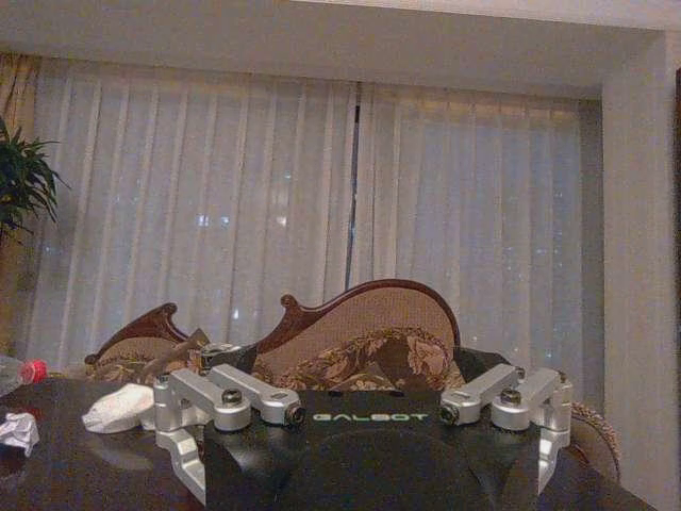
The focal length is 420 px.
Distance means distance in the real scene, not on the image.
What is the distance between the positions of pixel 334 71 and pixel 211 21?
2.465 feet

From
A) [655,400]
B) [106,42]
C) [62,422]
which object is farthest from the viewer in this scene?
[106,42]

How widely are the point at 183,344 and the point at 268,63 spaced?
1.692 metres

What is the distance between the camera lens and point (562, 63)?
7.217 ft

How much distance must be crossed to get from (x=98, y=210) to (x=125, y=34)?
105.6 cm

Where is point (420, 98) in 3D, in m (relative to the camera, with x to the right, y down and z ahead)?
(0.576, -1.087, 2.821)

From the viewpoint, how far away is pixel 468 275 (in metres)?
2.679

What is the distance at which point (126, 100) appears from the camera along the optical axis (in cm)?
270.9

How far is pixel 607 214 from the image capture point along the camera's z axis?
7.195 ft

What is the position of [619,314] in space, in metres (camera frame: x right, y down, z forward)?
(1.421, 0.283, 2.066)

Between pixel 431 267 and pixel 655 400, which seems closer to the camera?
pixel 655 400

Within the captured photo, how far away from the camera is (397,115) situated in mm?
2798

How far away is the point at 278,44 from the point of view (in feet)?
7.279

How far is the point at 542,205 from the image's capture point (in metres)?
2.748

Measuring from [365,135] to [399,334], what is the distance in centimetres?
154.2

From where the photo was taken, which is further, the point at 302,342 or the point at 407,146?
the point at 407,146

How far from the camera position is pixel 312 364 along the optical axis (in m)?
1.725

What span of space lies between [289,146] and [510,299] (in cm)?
173.2

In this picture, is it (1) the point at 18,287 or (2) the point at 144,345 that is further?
(1) the point at 18,287

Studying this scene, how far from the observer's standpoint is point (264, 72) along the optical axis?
256.5cm

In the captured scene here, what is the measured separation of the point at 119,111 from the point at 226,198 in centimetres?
92.1

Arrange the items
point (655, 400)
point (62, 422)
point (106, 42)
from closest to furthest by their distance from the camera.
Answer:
point (62, 422) < point (655, 400) < point (106, 42)

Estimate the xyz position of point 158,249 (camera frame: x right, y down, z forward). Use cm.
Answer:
(-112.1, -5.4, 261.2)
